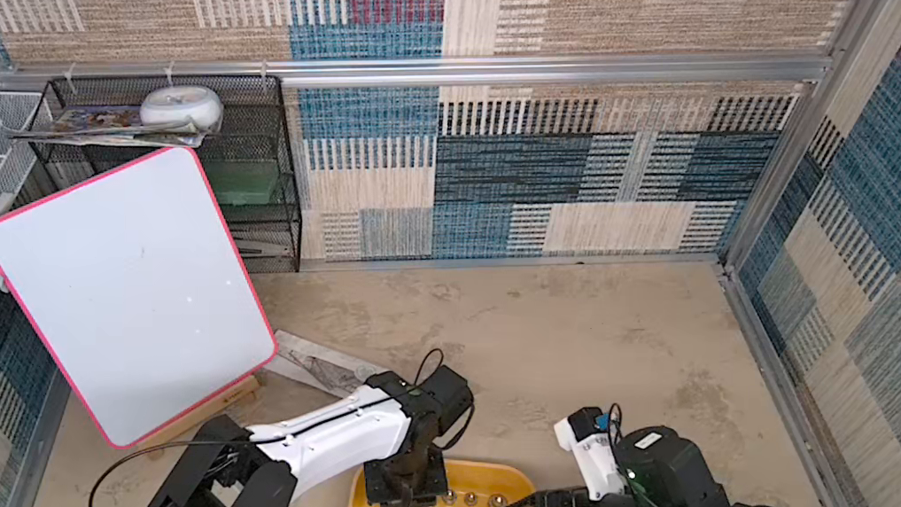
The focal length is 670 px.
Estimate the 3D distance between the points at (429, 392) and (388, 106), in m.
0.485
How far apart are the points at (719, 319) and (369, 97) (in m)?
0.694
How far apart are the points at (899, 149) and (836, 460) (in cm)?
45.1
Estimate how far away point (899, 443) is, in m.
0.876
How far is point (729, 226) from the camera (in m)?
1.219
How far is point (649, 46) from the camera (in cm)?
95.7
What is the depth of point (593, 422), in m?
0.693
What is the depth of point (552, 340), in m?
1.130
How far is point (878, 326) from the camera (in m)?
0.909
